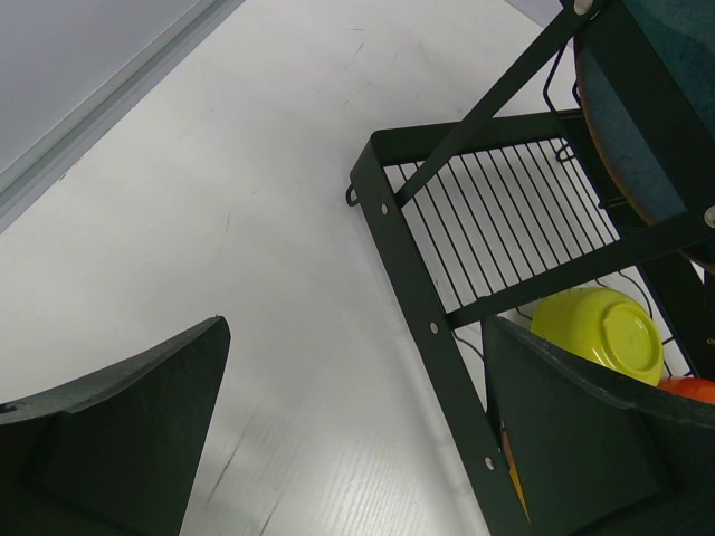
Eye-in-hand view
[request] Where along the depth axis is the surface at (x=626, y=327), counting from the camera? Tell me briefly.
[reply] The surface at (x=626, y=327) appears at a camera distance of 34.4 centimetres.
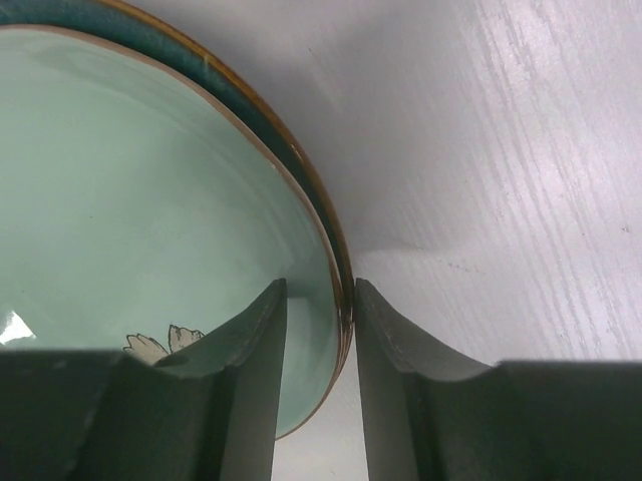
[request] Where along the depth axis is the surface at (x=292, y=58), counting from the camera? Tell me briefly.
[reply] The surface at (x=292, y=58) appears at a camera distance of 13.6 centimetres.
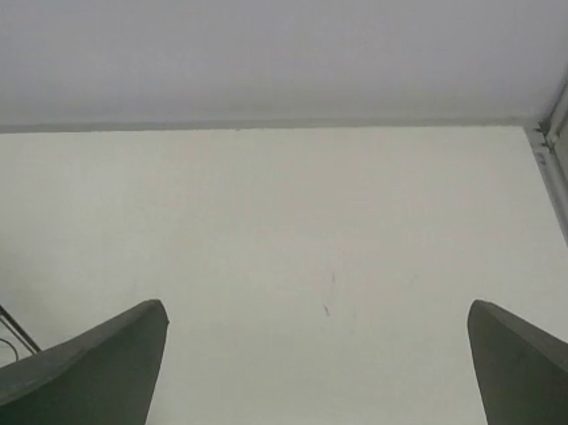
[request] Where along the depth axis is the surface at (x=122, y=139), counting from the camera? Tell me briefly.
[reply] The surface at (x=122, y=139) appears at a camera distance of 76.4 centimetres.
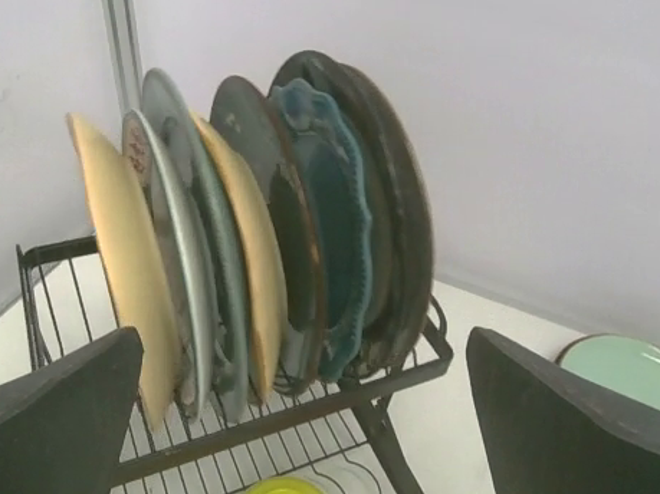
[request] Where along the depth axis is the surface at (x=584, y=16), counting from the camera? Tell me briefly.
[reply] The surface at (x=584, y=16) appears at a camera distance of 58.6 centimetres.
